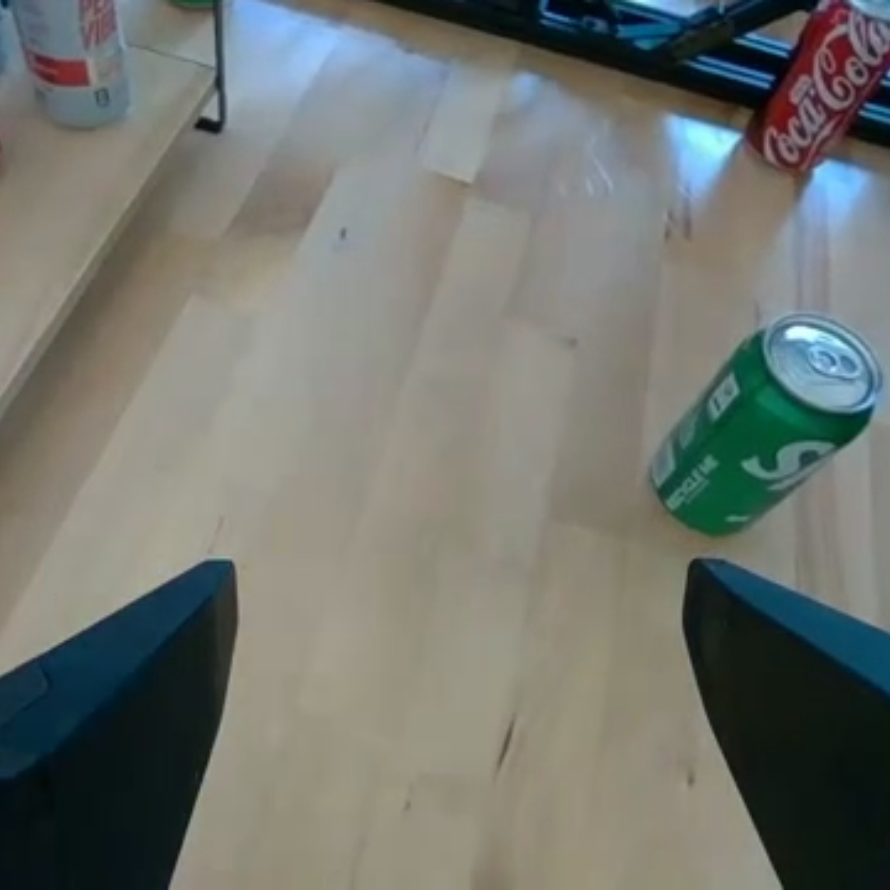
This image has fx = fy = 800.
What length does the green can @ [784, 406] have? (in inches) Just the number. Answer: 4.9
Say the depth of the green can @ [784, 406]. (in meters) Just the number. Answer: 0.346
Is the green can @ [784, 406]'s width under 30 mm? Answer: no
